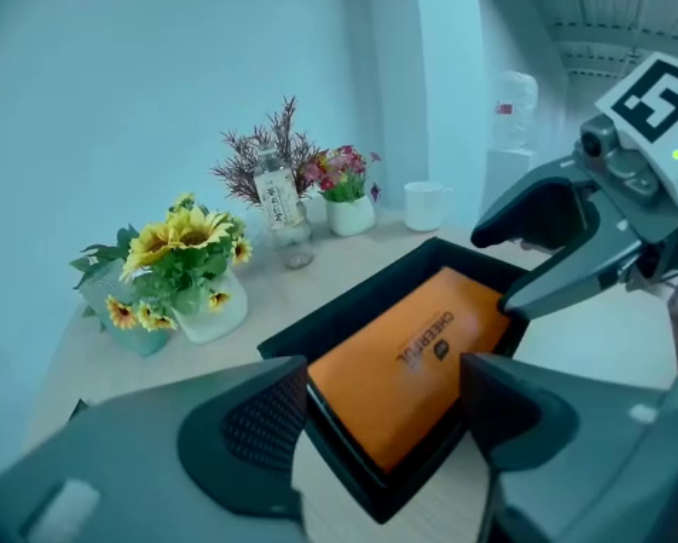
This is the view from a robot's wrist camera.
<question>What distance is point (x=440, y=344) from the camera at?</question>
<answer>It's roughly 5.0 inches from the lens.</answer>
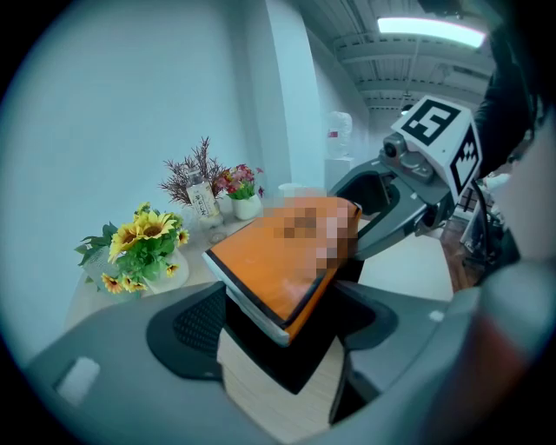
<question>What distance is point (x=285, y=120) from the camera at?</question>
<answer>It's roughly 26.9 inches from the lens.</answer>
